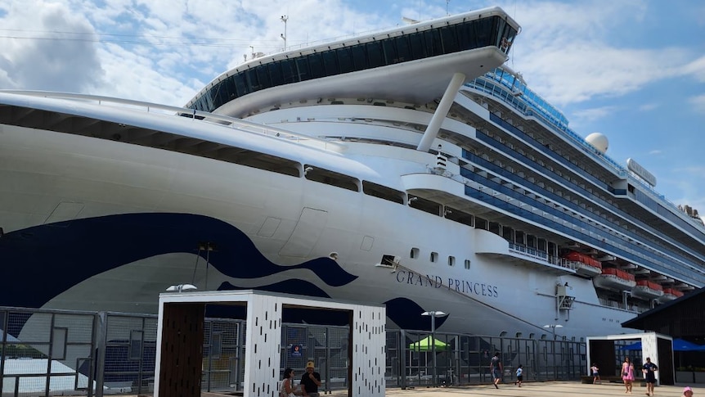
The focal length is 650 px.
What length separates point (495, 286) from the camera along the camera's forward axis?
2622cm

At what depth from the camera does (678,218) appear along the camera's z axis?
183 ft

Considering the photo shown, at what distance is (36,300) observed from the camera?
51.0ft

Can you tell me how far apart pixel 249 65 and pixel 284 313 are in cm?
1111

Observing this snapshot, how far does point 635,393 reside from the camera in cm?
2000

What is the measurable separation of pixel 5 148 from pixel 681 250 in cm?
5575

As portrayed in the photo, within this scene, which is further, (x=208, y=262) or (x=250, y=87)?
(x=250, y=87)

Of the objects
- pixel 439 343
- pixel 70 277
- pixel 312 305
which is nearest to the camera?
pixel 312 305

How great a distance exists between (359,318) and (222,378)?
4366 millimetres

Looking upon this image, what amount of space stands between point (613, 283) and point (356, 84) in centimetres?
2158

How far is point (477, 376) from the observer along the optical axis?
22.7 meters

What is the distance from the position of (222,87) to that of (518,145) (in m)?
14.8

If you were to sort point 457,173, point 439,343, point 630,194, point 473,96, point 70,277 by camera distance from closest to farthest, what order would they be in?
point 70,277
point 439,343
point 457,173
point 473,96
point 630,194

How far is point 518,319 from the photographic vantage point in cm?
2781

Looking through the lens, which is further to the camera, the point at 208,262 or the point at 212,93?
the point at 212,93

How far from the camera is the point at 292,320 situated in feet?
65.1

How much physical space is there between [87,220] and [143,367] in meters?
4.10

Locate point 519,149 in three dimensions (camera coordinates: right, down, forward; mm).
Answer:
(8586, -2519, 33562)

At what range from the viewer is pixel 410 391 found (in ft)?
56.4

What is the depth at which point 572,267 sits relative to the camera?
108 feet

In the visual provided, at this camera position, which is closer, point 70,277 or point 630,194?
point 70,277

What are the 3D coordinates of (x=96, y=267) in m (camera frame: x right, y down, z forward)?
(-6.21, 1.66, 15.83)

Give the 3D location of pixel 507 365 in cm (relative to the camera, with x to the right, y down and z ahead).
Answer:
(584, 629, 2466)
